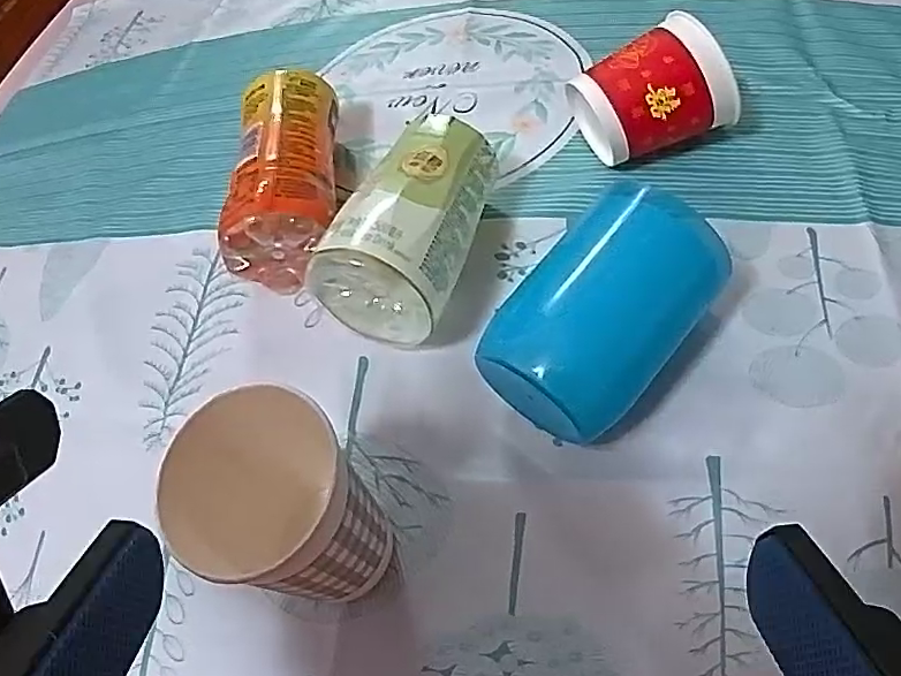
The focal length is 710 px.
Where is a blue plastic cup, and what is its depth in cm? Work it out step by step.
Position in the image: (633, 275)
Opposite edges: (542, 260), (668, 361)
Apparent size = √((668 − 542)² + (361 − 260)²) = 161 px
Physical size ≈ 6.8 cm
Distance = focal length × physical size ÷ apparent size = 710 × 6.8 ÷ 161 = 30.0 cm
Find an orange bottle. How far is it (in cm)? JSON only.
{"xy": [281, 197], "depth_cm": 34.7}
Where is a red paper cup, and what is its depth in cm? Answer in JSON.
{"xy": [665, 88], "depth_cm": 34.6}
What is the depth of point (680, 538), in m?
0.274
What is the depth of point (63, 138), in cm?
56.1
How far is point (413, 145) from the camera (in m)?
0.349
